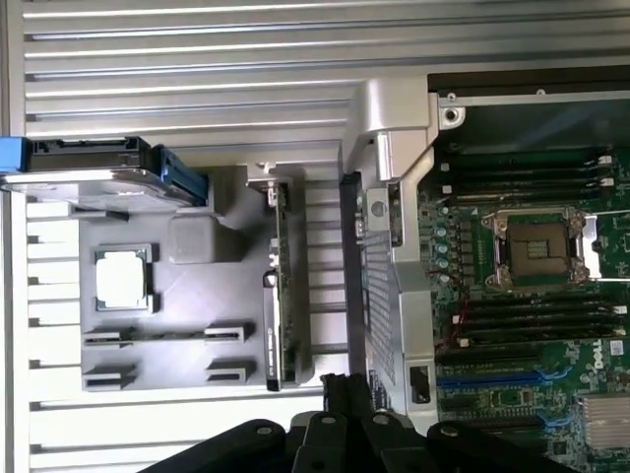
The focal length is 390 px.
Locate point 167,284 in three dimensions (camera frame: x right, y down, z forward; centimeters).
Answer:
(-14.0, 4.1, 37.1)

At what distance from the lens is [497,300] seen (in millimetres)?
354

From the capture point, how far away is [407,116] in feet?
0.69

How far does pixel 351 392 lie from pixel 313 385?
0.25m

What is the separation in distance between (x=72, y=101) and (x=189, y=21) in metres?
0.14

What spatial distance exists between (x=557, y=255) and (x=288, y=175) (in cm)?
26.3

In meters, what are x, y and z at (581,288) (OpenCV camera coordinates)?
(0.248, 0.044, 0.356)

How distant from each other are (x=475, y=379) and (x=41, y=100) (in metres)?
0.50

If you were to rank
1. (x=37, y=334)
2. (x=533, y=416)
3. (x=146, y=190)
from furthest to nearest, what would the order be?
1. (x=37, y=334)
2. (x=533, y=416)
3. (x=146, y=190)

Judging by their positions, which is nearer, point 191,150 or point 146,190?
point 146,190

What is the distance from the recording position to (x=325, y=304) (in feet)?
1.23

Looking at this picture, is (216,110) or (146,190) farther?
(216,110)

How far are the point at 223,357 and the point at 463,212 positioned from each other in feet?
0.86

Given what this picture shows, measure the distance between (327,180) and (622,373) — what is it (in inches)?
12.91

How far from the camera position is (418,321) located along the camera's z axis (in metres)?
0.20

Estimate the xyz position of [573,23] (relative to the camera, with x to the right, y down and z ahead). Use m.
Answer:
(0.263, -0.221, 0.389)

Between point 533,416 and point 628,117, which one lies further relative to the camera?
point 533,416

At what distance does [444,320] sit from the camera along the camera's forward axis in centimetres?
35.4

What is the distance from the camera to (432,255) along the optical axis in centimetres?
35.7

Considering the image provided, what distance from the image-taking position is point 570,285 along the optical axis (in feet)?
1.16

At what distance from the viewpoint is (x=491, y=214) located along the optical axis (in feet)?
1.18

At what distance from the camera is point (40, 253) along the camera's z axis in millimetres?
377

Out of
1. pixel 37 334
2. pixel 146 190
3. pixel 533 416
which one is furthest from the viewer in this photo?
pixel 37 334
